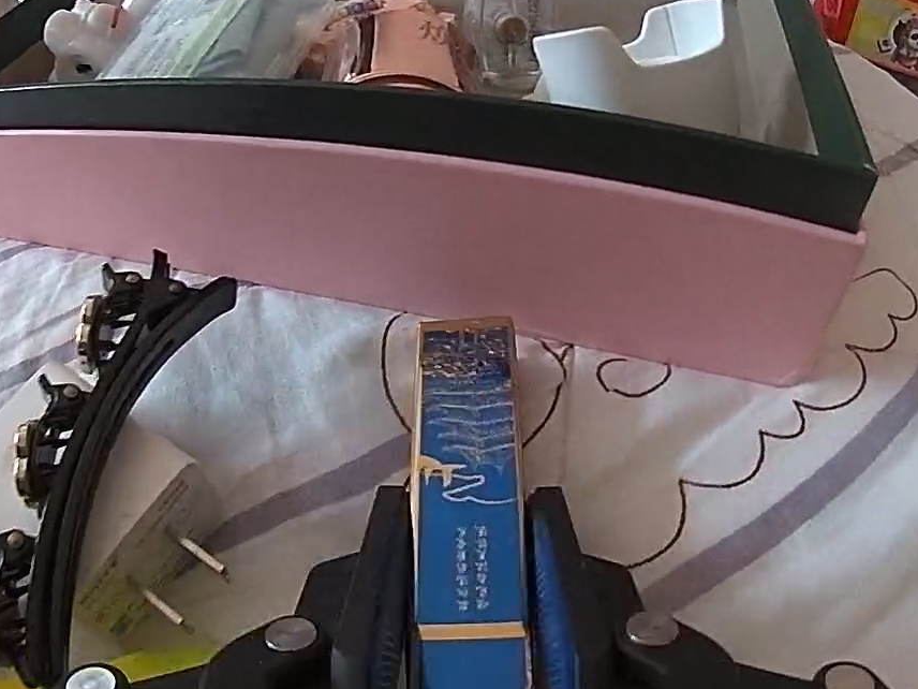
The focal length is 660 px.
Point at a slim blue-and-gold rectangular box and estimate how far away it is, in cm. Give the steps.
Location: (467, 479)
Endpoints: (412, 517), (522, 520)
Size in pixels = sqrt((522 - 412)^2 + (520 - 517)^2) = 110 px
Physical size: about 1.8 cm
Depth = focal length * physical size / size in pixels = 660 * 1.8 / 110 = 10.8 cm
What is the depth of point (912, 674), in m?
0.092
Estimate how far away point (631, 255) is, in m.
0.123
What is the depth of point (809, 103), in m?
0.133
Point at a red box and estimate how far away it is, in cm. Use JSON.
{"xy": [914, 32], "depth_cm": 82.3}
